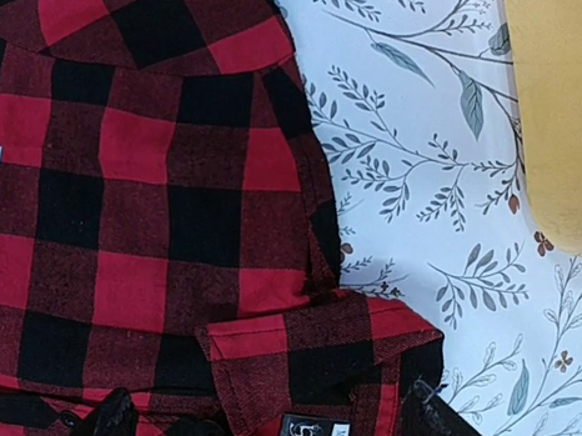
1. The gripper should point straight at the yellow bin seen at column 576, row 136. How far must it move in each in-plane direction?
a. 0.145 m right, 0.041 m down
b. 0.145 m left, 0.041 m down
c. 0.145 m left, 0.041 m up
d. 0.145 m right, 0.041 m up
d.
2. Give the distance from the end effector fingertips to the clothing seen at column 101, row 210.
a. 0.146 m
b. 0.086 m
a.
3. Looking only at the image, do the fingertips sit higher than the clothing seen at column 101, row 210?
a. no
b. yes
a.
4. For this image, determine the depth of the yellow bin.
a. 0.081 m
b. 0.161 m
b.
